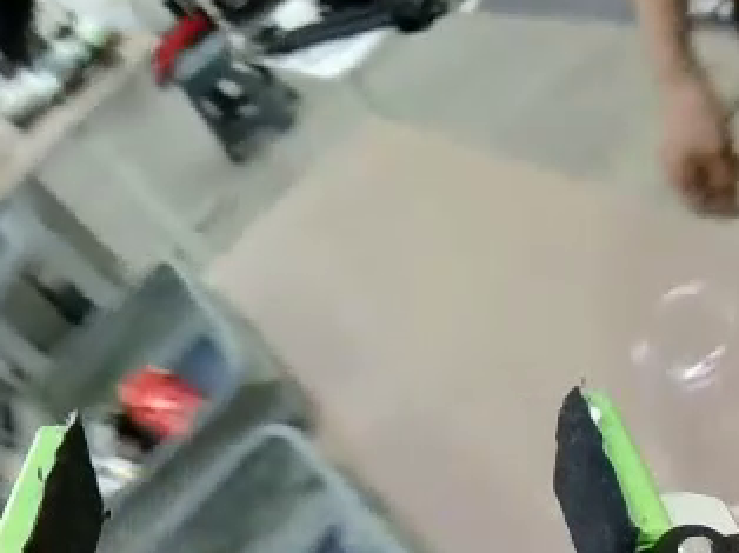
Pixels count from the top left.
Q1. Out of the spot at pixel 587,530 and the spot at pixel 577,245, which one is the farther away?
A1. The spot at pixel 577,245 is farther.

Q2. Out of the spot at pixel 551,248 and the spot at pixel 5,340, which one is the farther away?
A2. The spot at pixel 5,340 is farther.

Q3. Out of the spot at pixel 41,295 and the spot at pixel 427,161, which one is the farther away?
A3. The spot at pixel 41,295 is farther.

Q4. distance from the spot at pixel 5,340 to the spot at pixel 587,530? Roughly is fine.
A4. Around 217 centimetres.

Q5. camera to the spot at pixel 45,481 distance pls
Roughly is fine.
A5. Around 12 centimetres.

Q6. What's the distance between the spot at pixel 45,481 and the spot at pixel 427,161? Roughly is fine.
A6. 75 centimetres or so.

